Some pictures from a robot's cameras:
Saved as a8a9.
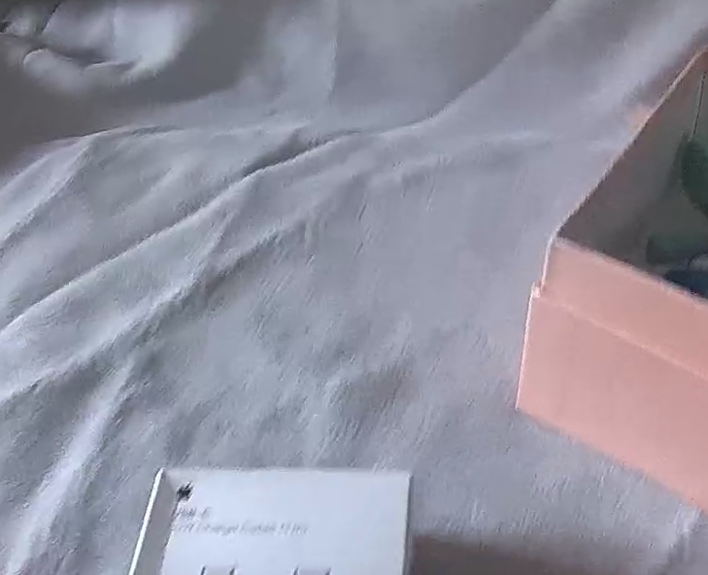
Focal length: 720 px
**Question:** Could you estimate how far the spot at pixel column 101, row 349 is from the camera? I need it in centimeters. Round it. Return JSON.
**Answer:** {"estimate_cm": 25}

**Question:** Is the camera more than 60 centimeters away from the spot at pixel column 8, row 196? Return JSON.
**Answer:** {"estimate": false}

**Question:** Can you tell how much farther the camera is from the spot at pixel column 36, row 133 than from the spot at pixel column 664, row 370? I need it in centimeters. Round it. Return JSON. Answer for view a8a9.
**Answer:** {"estimate_cm": 21}

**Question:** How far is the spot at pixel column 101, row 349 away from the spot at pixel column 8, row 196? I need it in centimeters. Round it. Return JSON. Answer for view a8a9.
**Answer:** {"estimate_cm": 14}

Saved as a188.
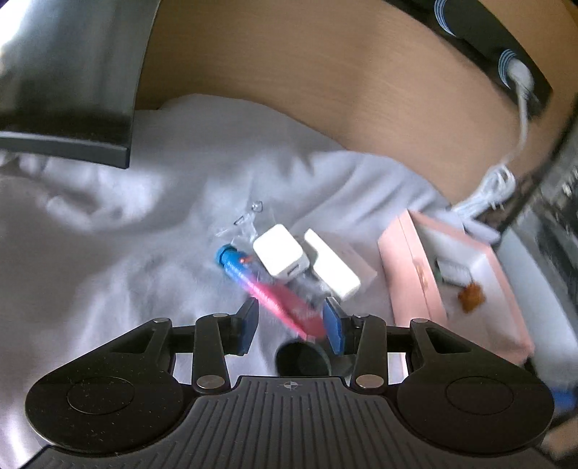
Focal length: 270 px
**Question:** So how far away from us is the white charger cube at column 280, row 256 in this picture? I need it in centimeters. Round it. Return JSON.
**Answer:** {"estimate_cm": 22}

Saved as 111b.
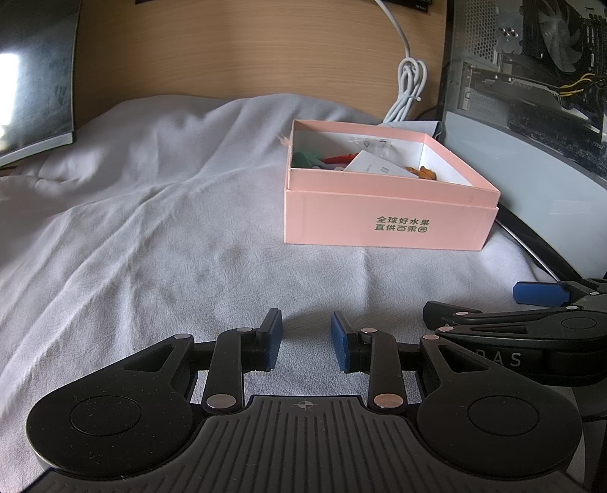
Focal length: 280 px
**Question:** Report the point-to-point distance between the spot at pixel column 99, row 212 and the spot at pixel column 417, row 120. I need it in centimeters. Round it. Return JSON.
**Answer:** {"estimate_cm": 48}

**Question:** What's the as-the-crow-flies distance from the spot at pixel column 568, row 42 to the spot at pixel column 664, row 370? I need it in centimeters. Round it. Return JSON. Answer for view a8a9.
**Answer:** {"estimate_cm": 23}

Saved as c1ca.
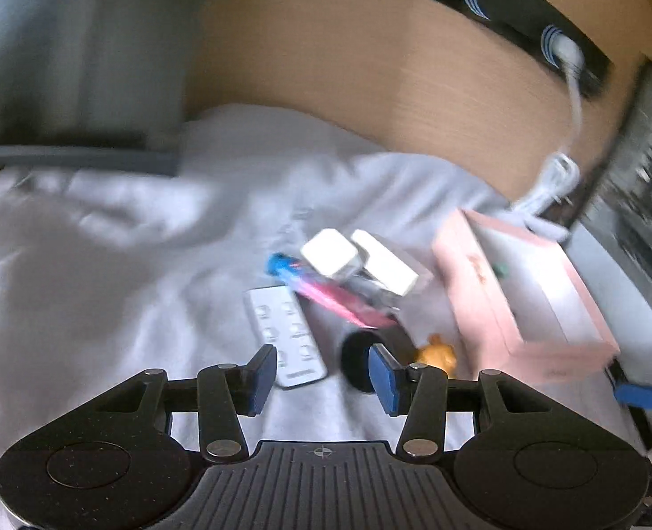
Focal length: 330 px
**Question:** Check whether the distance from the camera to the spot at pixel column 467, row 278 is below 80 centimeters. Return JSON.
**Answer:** {"estimate": true}

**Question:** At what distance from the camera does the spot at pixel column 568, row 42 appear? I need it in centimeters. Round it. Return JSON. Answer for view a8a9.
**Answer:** {"estimate_cm": 35}

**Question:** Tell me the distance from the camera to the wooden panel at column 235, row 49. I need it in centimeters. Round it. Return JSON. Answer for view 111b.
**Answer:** {"estimate_cm": 35}

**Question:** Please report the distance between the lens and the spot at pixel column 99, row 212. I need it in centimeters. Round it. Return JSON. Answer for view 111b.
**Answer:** {"estimate_cm": 26}

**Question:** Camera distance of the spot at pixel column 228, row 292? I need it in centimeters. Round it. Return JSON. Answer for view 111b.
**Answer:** {"estimate_cm": 19}

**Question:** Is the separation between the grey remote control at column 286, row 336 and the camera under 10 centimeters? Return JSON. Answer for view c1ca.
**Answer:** {"estimate": false}

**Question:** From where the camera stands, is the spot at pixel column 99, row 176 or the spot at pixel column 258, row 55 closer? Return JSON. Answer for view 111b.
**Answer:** {"estimate": "spot at pixel column 99, row 176"}

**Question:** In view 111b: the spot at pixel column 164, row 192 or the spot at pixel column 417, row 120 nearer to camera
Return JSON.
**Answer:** {"estimate": "spot at pixel column 164, row 192"}

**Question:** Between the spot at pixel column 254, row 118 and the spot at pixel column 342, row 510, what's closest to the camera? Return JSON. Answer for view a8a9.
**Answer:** {"estimate": "spot at pixel column 342, row 510"}

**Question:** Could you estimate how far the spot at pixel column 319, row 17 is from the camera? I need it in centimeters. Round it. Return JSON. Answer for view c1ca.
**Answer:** {"estimate_cm": 28}

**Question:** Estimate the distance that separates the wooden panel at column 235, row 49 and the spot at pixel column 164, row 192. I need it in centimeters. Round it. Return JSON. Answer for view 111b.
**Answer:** {"estimate_cm": 25}

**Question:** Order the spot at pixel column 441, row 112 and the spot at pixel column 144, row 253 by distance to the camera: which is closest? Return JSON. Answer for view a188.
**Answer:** {"estimate": "spot at pixel column 144, row 253"}

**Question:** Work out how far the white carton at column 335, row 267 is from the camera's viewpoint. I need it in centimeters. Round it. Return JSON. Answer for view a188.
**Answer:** {"estimate_cm": 23}

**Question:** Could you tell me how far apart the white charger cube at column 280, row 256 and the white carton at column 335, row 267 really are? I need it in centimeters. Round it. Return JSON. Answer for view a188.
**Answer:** {"estimate_cm": 5}

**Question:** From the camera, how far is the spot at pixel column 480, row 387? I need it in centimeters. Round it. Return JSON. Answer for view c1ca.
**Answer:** {"estimate_cm": 8}

